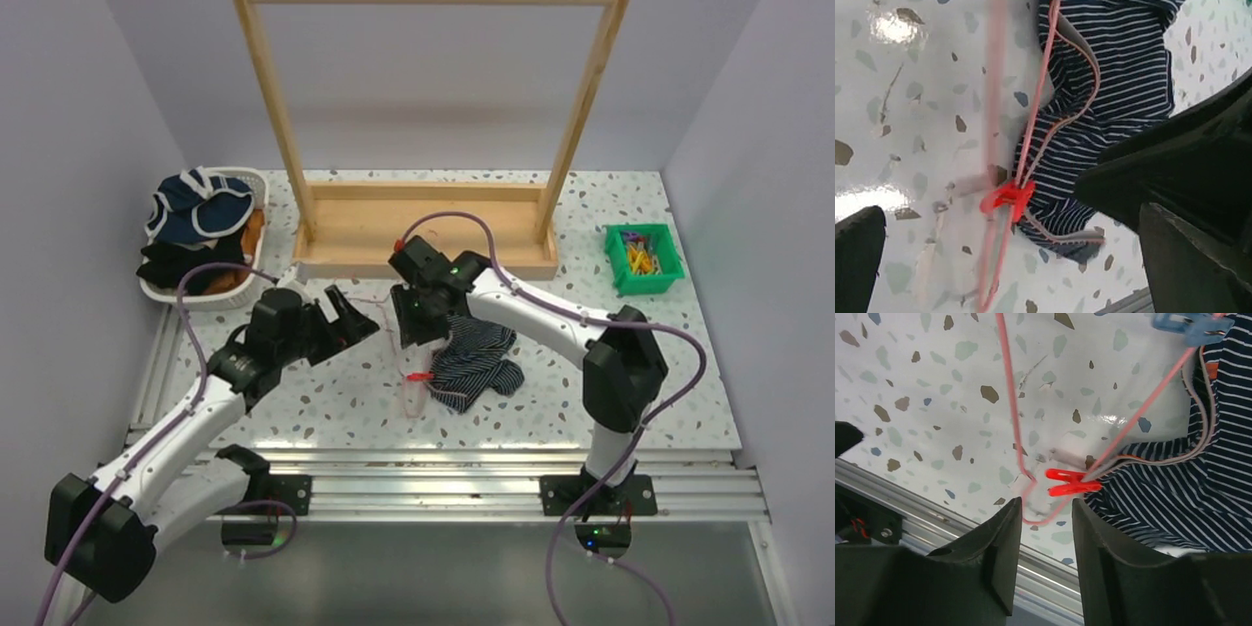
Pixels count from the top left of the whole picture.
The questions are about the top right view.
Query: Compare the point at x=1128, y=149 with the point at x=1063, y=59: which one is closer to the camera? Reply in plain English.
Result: That would be the point at x=1128, y=149.
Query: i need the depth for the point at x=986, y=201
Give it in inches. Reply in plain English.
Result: Approximately 12.7 inches.
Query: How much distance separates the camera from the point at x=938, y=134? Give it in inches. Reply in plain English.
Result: It's 11.4 inches away.
